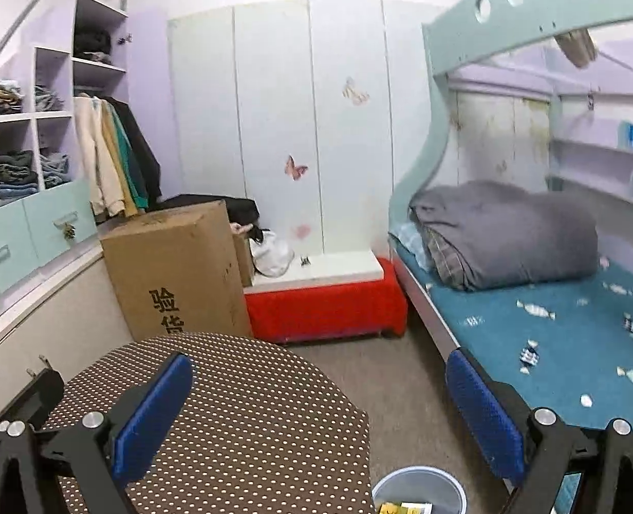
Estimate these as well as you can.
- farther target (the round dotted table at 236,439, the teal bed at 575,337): The teal bed.
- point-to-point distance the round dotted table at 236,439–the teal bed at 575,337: 1062 mm.
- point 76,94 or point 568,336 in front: Point 568,336.
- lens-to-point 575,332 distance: 790 mm.
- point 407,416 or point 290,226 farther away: Point 290,226.
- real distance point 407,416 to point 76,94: 2075 mm.
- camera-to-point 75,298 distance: 836 mm.
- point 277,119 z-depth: 1522 mm.
